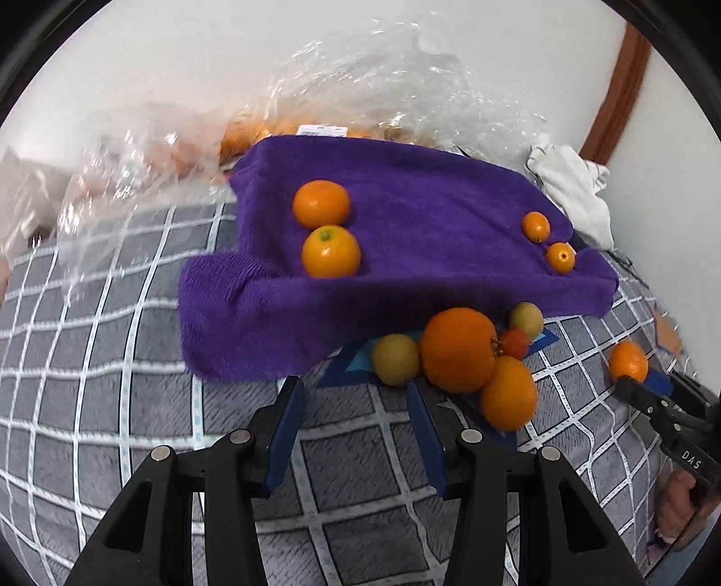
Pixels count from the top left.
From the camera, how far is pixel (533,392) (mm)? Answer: 116mm
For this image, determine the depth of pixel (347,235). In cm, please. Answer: 14.6cm
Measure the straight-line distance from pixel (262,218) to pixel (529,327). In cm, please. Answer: 17.8cm
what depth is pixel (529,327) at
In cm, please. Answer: 15.1cm
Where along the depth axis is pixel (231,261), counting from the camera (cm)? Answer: 11.2cm
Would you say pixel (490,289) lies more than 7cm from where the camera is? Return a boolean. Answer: true
